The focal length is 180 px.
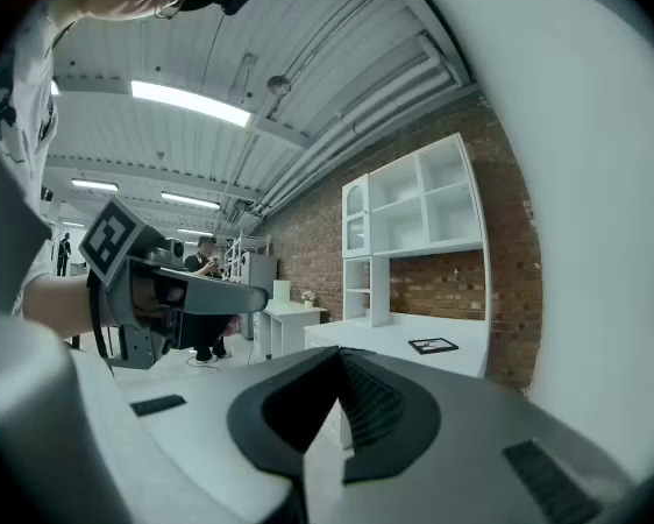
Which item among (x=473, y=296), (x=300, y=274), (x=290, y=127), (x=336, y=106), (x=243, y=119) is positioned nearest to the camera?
(x=473, y=296)

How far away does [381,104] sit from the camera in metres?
1.186

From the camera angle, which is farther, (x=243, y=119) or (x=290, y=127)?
(x=290, y=127)

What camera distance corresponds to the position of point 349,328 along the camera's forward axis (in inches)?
45.64

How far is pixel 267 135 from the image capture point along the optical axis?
1.730 meters

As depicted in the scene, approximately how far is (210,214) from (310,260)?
3.274m

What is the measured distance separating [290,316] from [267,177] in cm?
249.5

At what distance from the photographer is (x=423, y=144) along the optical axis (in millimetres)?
1225

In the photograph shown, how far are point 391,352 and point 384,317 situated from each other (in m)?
0.541

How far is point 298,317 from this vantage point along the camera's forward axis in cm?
181.1

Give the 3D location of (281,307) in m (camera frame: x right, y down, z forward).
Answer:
(-0.546, 0.546, 2.037)

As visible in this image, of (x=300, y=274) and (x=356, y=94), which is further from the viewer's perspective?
(x=300, y=274)

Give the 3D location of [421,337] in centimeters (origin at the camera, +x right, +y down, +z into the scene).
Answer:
(53.7, 43.4, 88.9)

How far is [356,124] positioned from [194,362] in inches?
126.82

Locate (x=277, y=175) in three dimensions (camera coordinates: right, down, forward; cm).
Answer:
(-88.4, -152.5, 287.4)

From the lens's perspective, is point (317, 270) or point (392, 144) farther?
point (317, 270)

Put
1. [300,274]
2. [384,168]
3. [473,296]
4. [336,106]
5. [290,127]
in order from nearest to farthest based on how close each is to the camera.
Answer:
[473,296] → [384,168] → [336,106] → [290,127] → [300,274]

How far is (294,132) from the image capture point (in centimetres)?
188.9

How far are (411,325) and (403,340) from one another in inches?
12.99

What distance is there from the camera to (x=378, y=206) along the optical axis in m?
1.307

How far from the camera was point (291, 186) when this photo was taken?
2.563 m

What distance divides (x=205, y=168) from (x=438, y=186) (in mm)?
3502

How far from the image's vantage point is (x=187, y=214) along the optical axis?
11.955 feet
